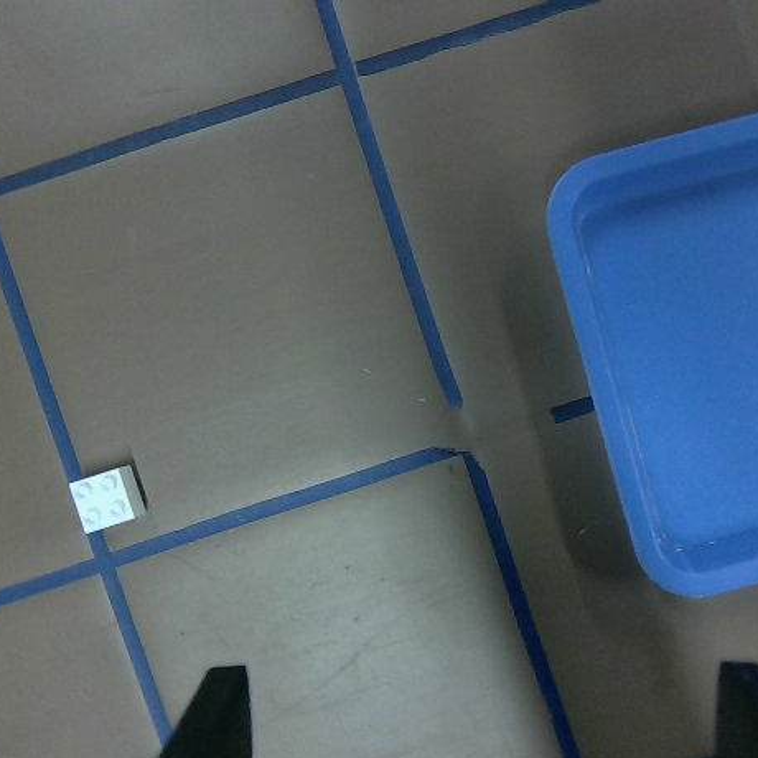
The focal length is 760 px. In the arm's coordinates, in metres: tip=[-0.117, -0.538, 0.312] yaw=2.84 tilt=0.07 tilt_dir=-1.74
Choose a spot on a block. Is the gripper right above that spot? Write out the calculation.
Block: at (106, 498)
Going straight down, the gripper lands at: (453, 473)
Error right in the image ≈ -0.217 m
Error up in the image ≈ -0.012 m
Image right, in the arm's axes = (cos(yaw), sin(yaw)) = (cos(2.84), sin(2.84)) = (-0.955, 0.297)
Image up, in the arm's axes = (-sin(yaw), cos(yaw)) = (-0.297, -0.955)
Move = error right × image right + error up × image up = -0.217 × (-0.955, 0.297) + (-0.012) × (-0.297, -0.955) = (0.211, -0.053) m
New position = tip + move = (-0.117, -0.538) + (0.211, -0.053) = (0.094, -0.591) m
Length of the move = √(0.211² + (-0.053)²) = 0.218 m
Lined up (within 0.02 m)? 0.218 ≥ 0.02, so no
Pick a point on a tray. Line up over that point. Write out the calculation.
Tray: at (755, 262)
Going straight down, the gripper lands at: (453, 473)
Error right in the image ≈ 0.188 m
Error up in the image ≈ 0.129 m
Image right, in the arm's axes = (cos(yaw), sin(yaw)) = (cos(2.84), sin(2.84)) = (-0.955, 0.297)
Image up, in the arm's axes = (-sin(yaw), cos(yaw)) = (-0.297, -0.955)
Move = error right × image right + error up × image up = 0.188 × (-0.955, 0.297) + 0.129 × (-0.297, -0.955) = (-0.218, -0.067) m
New position = tip + move = (-0.117, -0.538) + (-0.218, -0.067) = (-0.335, -0.605) m
Length of the move = √((-0.218)² + (-0.067)²) = 0.228 m
Lined up before the move (within 0.02 m)? 0.228 ≥ 0.02, so no
